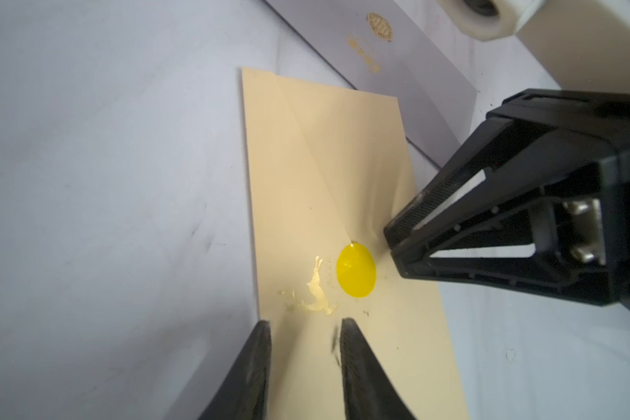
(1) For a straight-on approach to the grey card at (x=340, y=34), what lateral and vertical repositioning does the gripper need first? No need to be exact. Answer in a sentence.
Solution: In the wrist camera view, aligning the jaws with the grey card at (x=340, y=34) takes a move of 23 millimetres right and 102 millimetres up.
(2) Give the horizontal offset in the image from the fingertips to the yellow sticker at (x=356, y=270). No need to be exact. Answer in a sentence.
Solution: Relative to the jaws, the side-to-side position of the yellow sticker at (x=356, y=270) is 25 millimetres right.
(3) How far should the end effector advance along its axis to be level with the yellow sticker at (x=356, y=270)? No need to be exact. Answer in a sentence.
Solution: In the gripper's forward direction, the gap from the tips to the yellow sticker at (x=356, y=270) measures 38 millimetres.
